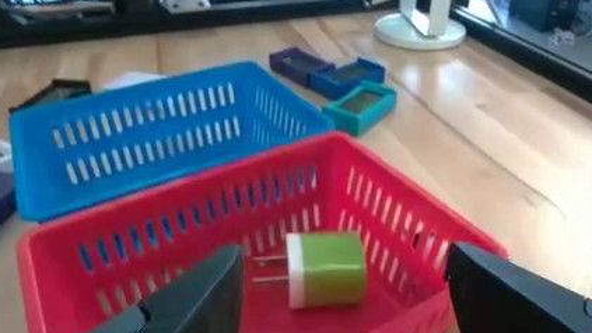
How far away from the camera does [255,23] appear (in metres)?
0.606

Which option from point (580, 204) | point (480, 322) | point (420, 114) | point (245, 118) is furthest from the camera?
point (420, 114)

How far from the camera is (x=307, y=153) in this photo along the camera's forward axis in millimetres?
236

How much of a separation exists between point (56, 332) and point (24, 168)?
0.326ft

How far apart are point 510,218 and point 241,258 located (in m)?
0.220

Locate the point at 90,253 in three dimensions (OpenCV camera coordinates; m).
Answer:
(-0.087, 0.037, 0.195)

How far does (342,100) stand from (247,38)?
0.226 m

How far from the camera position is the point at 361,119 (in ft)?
1.149

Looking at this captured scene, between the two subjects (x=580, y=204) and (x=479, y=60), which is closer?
(x=580, y=204)

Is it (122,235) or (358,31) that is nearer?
(122,235)

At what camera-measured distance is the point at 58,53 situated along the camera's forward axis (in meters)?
0.526

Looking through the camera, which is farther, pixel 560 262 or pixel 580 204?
pixel 580 204

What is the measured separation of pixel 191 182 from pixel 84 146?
0.120 m

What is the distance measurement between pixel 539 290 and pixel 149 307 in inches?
2.59

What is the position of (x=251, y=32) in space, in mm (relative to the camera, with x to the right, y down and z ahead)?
(-54, -163, 574)

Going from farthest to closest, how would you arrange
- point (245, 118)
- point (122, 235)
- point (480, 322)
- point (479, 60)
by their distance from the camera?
point (479, 60), point (245, 118), point (122, 235), point (480, 322)

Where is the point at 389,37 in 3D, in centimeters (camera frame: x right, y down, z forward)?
(10.7, -14.6, 52.3)

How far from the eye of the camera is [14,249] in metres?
0.260

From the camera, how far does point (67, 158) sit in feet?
0.949

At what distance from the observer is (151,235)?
21.1 cm

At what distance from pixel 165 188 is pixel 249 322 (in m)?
0.073

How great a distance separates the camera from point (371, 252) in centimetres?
23.1

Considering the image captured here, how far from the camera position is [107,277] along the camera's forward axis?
0.203m
